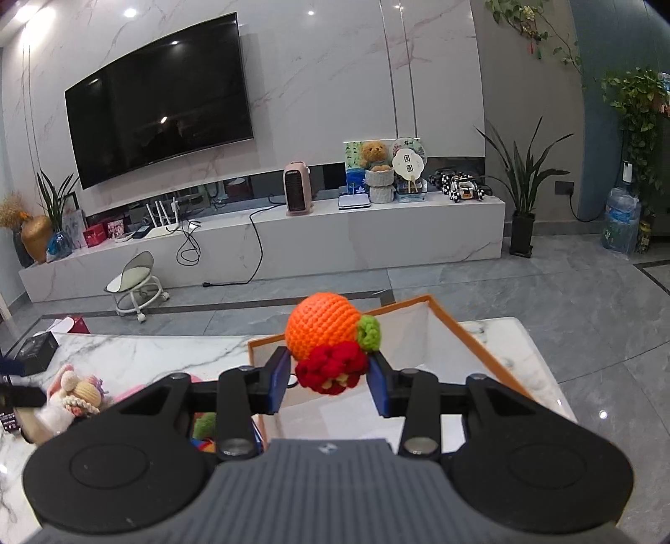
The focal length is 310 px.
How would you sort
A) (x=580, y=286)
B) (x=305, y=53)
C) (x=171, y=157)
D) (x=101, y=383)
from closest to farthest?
(x=101, y=383)
(x=580, y=286)
(x=305, y=53)
(x=171, y=157)

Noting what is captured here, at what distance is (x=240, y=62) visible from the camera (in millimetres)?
1190

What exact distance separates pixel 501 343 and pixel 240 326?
1043mm

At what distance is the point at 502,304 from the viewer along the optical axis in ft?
3.769

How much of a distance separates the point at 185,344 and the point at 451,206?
1.274 m

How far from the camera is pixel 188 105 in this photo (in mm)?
1290

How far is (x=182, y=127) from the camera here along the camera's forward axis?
1347mm

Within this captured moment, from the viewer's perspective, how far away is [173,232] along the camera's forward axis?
4.890 feet

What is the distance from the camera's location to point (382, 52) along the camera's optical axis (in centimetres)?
123.4

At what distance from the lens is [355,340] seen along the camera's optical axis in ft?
0.433

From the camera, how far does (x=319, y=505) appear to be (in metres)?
0.042

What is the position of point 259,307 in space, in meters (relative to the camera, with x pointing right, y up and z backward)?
(-0.309, -0.113, -1.358)

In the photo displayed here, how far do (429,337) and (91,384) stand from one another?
49.4 centimetres

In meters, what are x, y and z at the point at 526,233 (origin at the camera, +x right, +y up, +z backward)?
(1.041, 0.255, -1.408)

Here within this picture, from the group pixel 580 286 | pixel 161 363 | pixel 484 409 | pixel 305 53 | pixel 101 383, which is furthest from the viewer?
pixel 305 53

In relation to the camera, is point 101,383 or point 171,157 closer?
point 101,383

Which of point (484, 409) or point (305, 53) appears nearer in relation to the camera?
point (484, 409)

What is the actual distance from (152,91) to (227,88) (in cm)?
44.5

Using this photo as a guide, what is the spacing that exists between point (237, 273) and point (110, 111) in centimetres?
124.4

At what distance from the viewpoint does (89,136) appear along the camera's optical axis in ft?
4.342

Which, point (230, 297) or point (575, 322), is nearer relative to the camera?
point (575, 322)

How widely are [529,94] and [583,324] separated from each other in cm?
126.5

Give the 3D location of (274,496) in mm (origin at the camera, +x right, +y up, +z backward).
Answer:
(-9, -36, -43)
